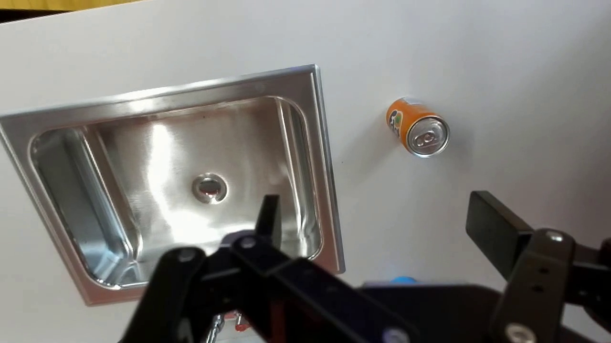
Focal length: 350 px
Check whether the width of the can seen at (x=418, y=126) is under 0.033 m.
Nope.

